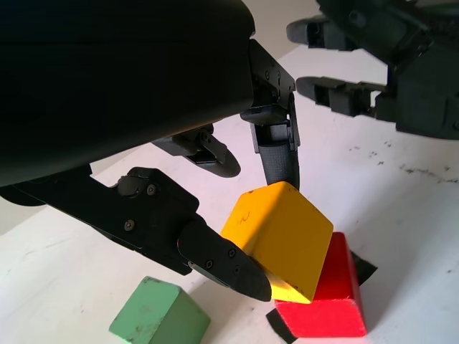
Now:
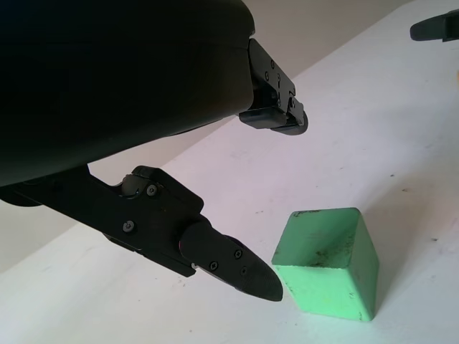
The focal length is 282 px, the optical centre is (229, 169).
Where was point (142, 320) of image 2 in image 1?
[29, 329]
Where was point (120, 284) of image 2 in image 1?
[27, 289]
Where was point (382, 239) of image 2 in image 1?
[210, 293]
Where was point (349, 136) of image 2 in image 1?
[240, 178]
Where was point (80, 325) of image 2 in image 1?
out of view
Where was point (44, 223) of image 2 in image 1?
out of view
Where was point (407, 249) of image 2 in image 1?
[219, 308]
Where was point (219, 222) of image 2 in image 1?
[116, 244]
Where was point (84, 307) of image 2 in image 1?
out of view
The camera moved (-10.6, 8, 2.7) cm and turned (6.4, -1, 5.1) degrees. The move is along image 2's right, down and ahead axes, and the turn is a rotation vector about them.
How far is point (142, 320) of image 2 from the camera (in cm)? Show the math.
Match in image 1: (29, 329)
Lens distortion: small
With the camera's turn undone = (29, 329) rotated by (-6.4, 1, -5.1) degrees = (39, 390)
Disparity in x = 39 − 142 = -103 px
Pixels from centre = 39 − 229 = -190 px
Depth = (focal length × move right − pixels from centre × move ahead) / disparity = (282 × (-10.6) − (-190) × 2.7) / (-103) = (-2989.2 − (-513)) / (-103) = -2476.2 / (-103) = 24.0 cm
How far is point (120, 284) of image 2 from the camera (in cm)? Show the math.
Match in image 1: (27, 289)
Lens distortion: small
With the camera's turn undone = (27, 289) rotated by (-6.4, 1, -5.1) degrees = (36, 345)
Disparity in x = 36 − 120 = -84 px
Pixels from centre = 36 − 229 = -193 px
Depth = (focal length × move right − pixels from centre × move ahead) / disparity = (282 × (-10.6) − (-193) × 2.7) / (-84) = (-2989.2 − (-521.1)) / (-84) = -2468.1 / (-84) = 29.4 cm
